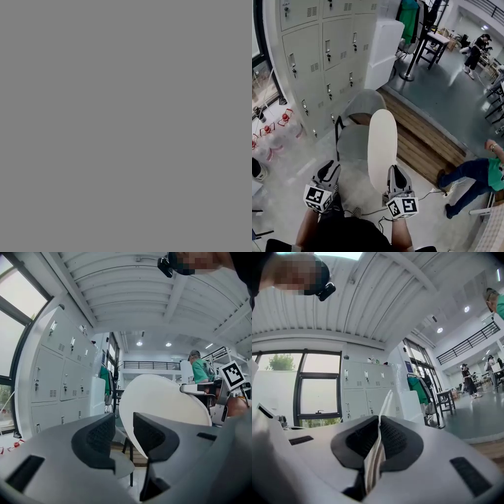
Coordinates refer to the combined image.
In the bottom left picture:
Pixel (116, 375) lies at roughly 84.2 inches from the camera.
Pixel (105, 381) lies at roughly 66.2 inches from the camera.
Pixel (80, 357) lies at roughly 35.2 inches from the camera.
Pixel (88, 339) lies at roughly 40.2 inches from the camera.
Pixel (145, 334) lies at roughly 199.0 inches from the camera.
